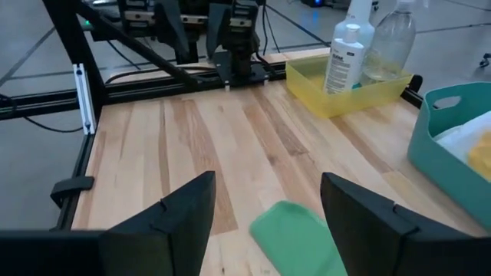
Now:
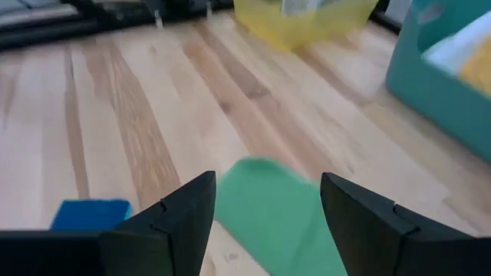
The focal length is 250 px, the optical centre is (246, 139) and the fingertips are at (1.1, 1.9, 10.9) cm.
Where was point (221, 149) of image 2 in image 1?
[265, 191]
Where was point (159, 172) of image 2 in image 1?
[219, 204]
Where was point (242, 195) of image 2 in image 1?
[277, 228]
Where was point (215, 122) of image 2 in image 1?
[262, 170]
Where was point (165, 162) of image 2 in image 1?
[224, 197]
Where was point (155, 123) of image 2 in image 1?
[219, 165]
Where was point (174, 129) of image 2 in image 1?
[232, 172]
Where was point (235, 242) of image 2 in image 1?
[269, 262]
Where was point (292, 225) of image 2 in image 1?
[313, 256]
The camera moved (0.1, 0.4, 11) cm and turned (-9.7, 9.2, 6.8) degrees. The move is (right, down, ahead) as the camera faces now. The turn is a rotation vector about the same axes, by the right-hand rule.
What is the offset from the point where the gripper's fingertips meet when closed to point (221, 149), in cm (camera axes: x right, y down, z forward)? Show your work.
Same point in image 1: (265, 191)
Lens distortion: small
Corrected for the turn = (265, 191) rotated by (9.7, -9.2, -6.8) degrees = (228, 148)
Parallax in x = 228 - 221 = 7 px, too small to triangulate
Depth by eye: about 30.6 cm
Right of the camera = (x - centre x) * depth / focal length = (221 - 246) * 30.6 / 250 = -3.1 cm
Down from the camera = (y - centre y) * depth / focal length = (149 - 139) * 30.6 / 250 = 1.2 cm
From the fingertips = (right, down, depth) - fingertips = (-3.1, 1.2, 30.6) - (1.1, 1.9, 10.9) = (-4.2, -0.7, 19.7) cm
Between the fingers? no
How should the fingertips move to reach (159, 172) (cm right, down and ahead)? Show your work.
Same point in image 1: (219, 204)
Lens distortion: small
Corrected for the turn = (219, 204) rotated by (9.7, -9.2, -6.8) degrees = (184, 167)
Parallax in x = 184 - 159 = 25 px
Pixels from centre = 184 - 246 = -62 px
Depth = (focal length * move right - pixels from centre * move ahead) / parallax = (250 * 0.1 - (-62) * 11) / 25 = (25 - (-682)) / 25 = 707 / 25 = 28.3 cm
Right of the camera = (x - centre x) * depth / focal length = (159 - 246) * 28.3 / 250 = -9.8 cm
Down from the camera = (y - centre y) * depth / focal length = (172 - 139) * 28.3 / 250 = 3.7 cm
From the fingertips = (right, down, depth) - fingertips = (-9.8, 3.7, 28.3) - (1.1, 1.9, 10.9) = (-10.9, 1.8, 17.4) cm
Between the fingers? no
